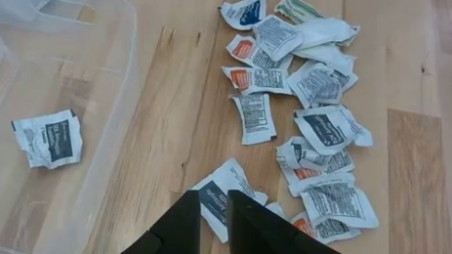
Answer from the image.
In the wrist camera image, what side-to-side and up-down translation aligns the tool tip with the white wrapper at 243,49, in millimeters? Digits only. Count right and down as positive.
(44, -44)

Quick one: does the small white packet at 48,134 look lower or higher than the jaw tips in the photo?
Higher

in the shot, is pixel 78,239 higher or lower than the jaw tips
Lower

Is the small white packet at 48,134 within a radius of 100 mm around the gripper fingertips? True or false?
False

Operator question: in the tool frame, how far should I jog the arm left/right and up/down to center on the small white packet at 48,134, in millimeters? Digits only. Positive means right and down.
(-126, 21)

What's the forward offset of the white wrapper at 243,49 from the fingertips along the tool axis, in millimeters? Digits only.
221

